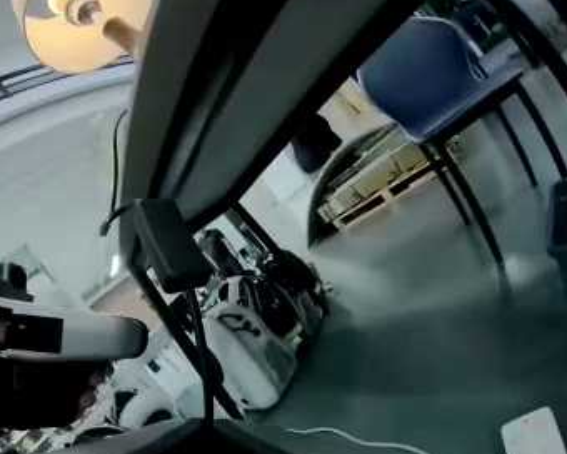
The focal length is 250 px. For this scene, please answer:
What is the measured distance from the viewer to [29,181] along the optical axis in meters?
1.895

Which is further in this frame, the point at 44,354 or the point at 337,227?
the point at 337,227

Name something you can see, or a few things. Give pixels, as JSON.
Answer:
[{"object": "inline switch", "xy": [164, 242]}]

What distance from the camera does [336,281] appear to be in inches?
60.43

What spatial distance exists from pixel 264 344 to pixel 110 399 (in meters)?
0.977

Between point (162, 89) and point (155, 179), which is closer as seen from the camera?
point (162, 89)

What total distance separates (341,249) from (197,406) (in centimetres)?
155.3

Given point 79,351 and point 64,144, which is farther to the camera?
point 64,144

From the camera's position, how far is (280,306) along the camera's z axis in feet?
3.413

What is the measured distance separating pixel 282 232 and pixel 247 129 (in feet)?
11.083

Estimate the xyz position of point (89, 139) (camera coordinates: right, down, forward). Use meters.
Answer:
(-2.121, -1.162, 2.392)

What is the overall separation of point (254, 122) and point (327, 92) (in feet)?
0.803

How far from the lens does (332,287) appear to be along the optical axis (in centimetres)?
146.4

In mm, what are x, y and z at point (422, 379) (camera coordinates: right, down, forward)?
(361, 338, 533)

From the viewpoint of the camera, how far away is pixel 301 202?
11.562 feet

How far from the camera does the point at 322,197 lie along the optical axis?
8.634ft

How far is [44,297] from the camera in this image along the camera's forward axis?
108.5cm

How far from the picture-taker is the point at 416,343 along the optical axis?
66.6 cm
